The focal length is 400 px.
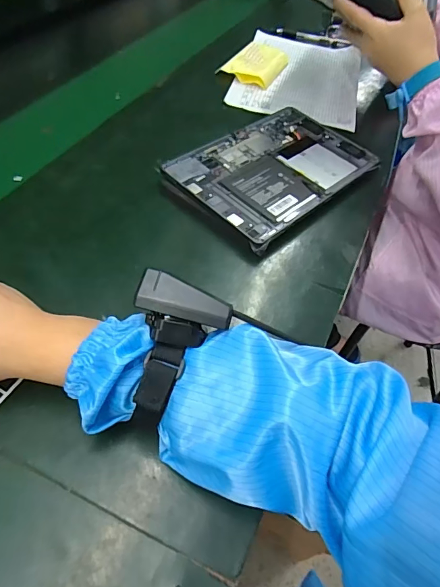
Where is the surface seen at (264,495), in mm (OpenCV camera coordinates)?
(30, 133, 267)

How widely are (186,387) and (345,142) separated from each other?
0.449 meters

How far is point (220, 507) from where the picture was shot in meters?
0.289

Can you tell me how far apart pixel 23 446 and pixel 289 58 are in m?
0.751

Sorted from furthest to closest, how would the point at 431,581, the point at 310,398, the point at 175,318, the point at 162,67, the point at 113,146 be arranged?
the point at 162,67
the point at 113,146
the point at 175,318
the point at 310,398
the point at 431,581

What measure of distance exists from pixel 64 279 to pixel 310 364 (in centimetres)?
25.1

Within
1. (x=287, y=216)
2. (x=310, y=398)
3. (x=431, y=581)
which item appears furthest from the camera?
(x=287, y=216)

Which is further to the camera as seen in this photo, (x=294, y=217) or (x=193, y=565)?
(x=294, y=217)

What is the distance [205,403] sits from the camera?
0.273 m

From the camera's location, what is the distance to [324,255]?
1.479 feet

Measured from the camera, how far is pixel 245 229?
44.6cm

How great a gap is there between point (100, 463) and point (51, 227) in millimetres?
260

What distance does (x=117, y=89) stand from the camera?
25.42 inches

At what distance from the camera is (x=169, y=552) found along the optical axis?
0.271 m

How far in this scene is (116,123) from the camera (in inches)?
22.59

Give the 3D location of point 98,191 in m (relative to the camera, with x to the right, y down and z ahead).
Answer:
(-0.145, -0.122, 0.482)

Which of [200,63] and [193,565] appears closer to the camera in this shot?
[193,565]

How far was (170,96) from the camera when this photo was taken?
0.629 m

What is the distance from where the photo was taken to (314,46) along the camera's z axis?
0.785 metres

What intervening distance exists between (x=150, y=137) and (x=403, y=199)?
428 mm

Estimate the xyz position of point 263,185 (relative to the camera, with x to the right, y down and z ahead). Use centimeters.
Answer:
(5.3, -13.2, 49.4)

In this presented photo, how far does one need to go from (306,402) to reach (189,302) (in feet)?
0.334

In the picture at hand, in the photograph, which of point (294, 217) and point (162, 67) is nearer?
point (294, 217)
